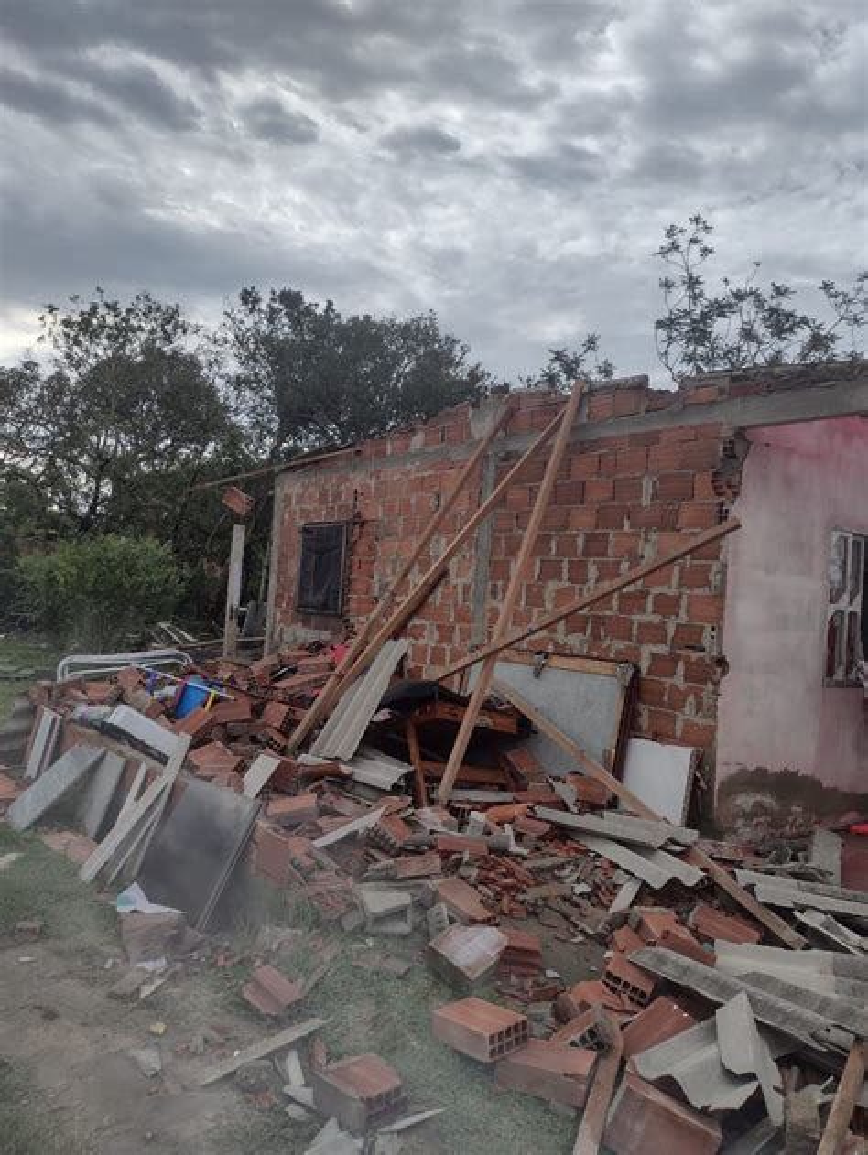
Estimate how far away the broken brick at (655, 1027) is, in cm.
302.1
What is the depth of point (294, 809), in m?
4.805
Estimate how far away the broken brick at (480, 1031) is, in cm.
295.2
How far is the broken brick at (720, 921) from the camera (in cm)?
401.6
